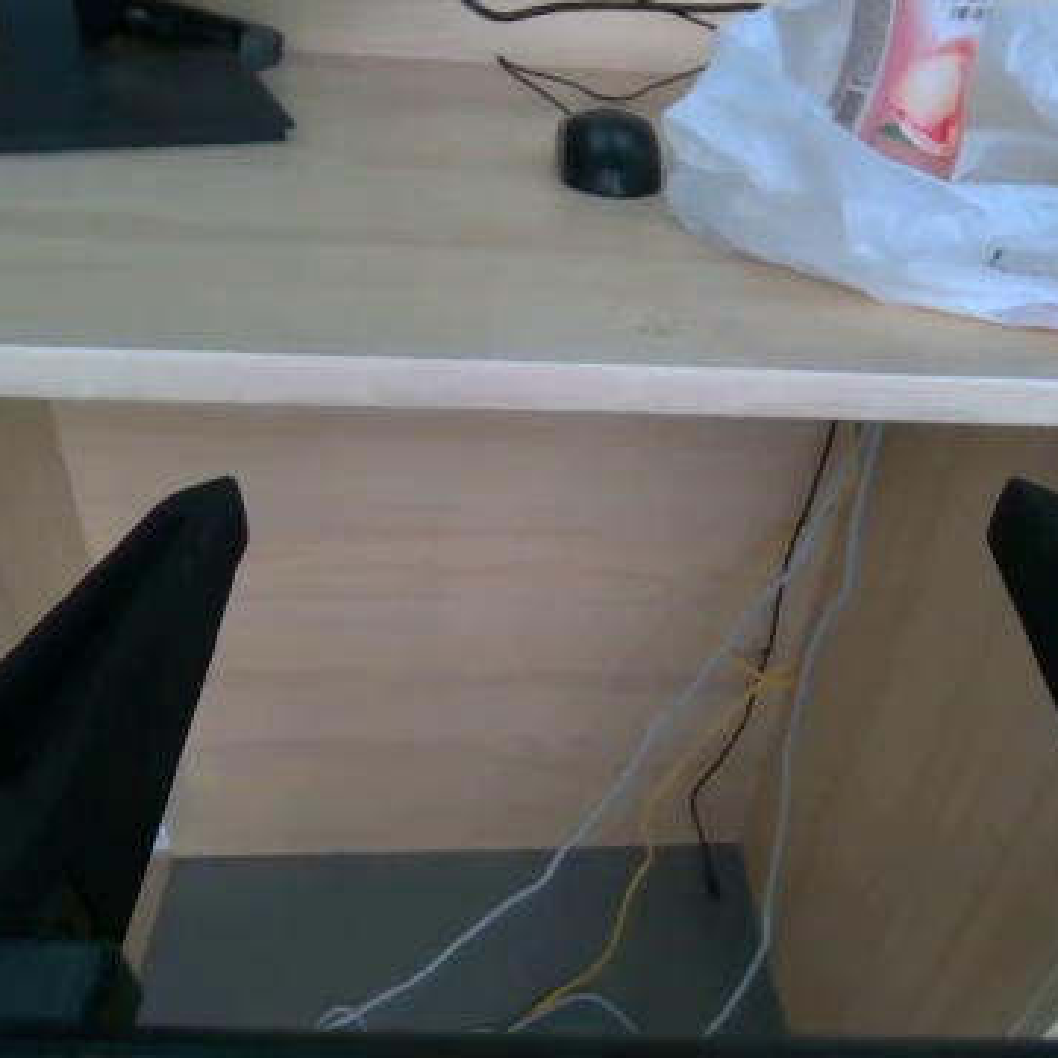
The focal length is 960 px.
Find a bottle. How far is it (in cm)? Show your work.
Location: (897, 101)
Opposite edges: (844, 64), (965, 90)
Size in the image = sqrt((965 - 844)**2 + (90 - 64)**2) = 124 px
True size ~ 5.5 cm
Distance from the camera = focal length * true size / size in the image = 960 * 5.5 / 124 = 42.6 cm
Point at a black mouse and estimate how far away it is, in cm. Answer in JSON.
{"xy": [609, 142], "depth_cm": 49.0}
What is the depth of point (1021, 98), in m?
0.48
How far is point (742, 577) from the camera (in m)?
1.00
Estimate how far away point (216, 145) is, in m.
0.51
